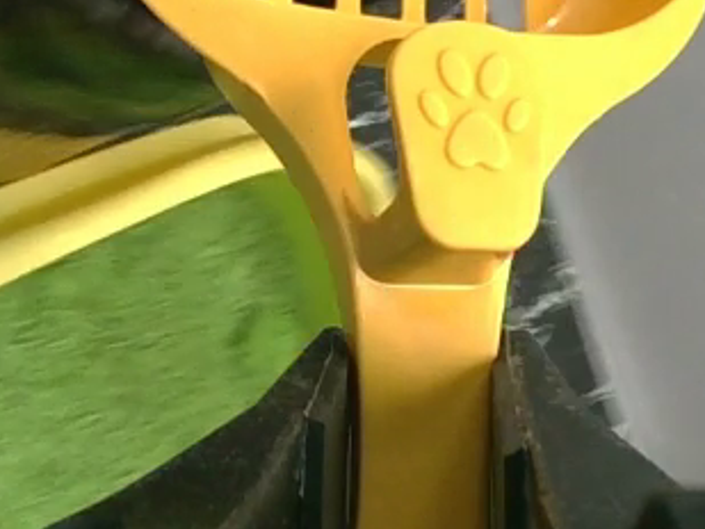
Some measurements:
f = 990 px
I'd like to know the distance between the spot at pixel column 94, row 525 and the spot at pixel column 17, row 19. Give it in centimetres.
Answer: 16.7 cm
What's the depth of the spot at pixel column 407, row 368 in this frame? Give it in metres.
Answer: 0.124 m
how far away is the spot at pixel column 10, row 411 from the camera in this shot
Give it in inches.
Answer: 18.4 in
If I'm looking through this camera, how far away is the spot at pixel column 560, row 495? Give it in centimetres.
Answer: 8.1 cm
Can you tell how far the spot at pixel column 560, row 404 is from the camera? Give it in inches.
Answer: 4.3 in
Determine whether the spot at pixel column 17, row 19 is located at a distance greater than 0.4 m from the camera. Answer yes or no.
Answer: No
